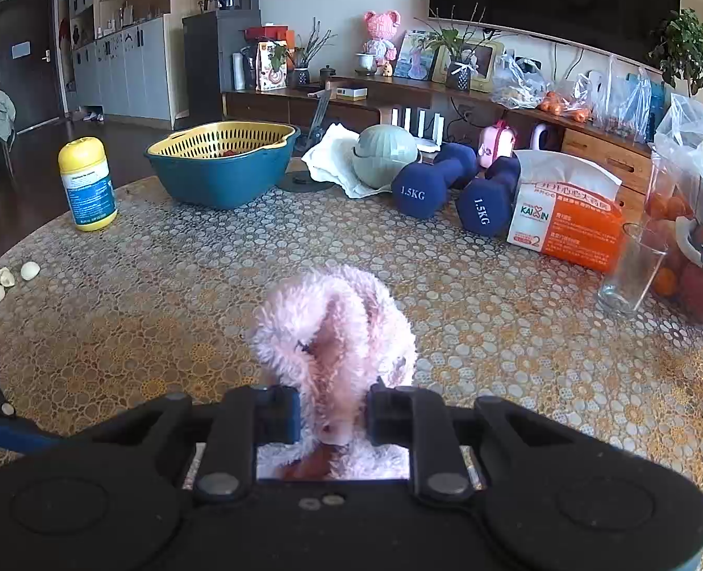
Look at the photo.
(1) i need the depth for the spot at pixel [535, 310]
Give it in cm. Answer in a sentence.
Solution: The spot at pixel [535, 310] is at a depth of 32.4 cm.
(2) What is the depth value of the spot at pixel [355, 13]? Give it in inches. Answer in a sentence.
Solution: Seen from the camera, the spot at pixel [355, 13] lies at a depth of 72.5 in.
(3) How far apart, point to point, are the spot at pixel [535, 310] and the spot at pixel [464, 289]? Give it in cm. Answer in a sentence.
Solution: The 3D distance between the spot at pixel [535, 310] and the spot at pixel [464, 289] comes to 7.1 cm.
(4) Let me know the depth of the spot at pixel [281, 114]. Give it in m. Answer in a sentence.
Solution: From the viewpoint of this photo, the spot at pixel [281, 114] is 2.084 m away.
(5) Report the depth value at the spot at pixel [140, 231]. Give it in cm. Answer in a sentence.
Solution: The spot at pixel [140, 231] sits 41.3 cm from the camera.
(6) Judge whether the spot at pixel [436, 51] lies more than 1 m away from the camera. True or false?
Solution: true
